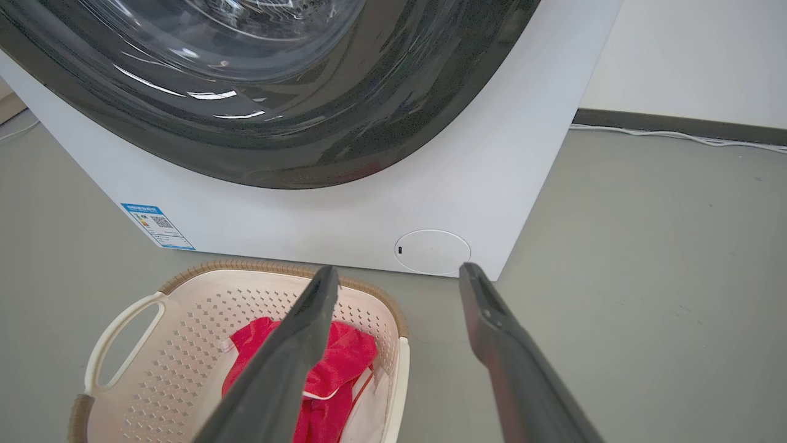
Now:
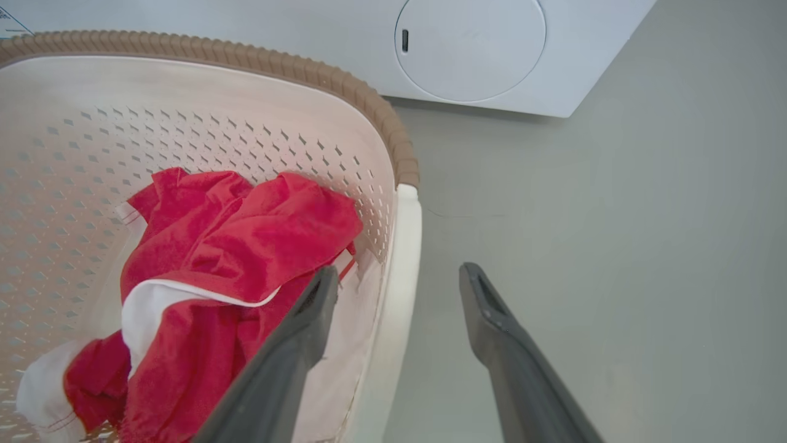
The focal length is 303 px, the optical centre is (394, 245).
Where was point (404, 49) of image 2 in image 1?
[400, 253]
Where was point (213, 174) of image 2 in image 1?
hidden
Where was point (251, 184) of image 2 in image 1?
hidden
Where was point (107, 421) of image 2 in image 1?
out of view
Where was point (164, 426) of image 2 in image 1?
out of view
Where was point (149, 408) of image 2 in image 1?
out of view
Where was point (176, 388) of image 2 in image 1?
out of view
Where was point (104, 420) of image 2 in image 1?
out of view
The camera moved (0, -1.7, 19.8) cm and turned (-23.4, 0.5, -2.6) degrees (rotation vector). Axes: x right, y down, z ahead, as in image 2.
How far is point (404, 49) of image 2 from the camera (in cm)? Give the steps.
Match in image 1: (400, 253)
Lens distortion: small
Without the rotation = (400, 253) rotated by (23.4, -0.5, 2.6) degrees = (400, 124)
Disparity in y = 124 - 49 = 75 px
Pixels from centre = 124 - 245 = -121 px
Depth = (focal length * move down - pixels from centre * move ahead) / disparity = (303 * (-1.7) - (-121) * 19.8) / 75 = (-515.1 - (-2395.8)) / 75 = 1880.7 / 75 = 25.1 cm
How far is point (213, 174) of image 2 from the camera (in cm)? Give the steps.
Match in image 1: hidden, so can't triangulate
Estimated depth ≈ 24.1 cm
